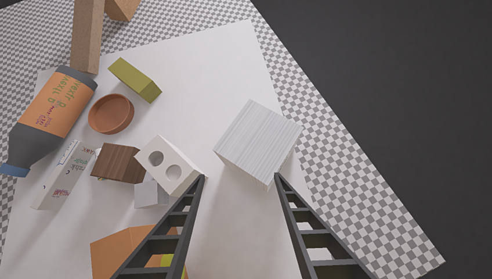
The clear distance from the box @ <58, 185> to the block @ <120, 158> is 0.052 m.
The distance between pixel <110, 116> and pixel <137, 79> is 0.084 m.
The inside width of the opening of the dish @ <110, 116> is 0.070 m.
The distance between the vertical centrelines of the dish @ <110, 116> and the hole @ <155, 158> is 0.160 m.
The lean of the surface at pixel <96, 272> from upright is 90 deg.
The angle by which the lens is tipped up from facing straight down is 21 deg.
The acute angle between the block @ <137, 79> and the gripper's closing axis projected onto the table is 40 deg.
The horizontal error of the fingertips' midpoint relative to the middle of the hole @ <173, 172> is 0.092 m.
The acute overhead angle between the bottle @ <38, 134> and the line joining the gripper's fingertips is 71 deg.
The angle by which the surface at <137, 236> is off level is 90 deg.
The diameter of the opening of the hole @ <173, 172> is 0.020 m.
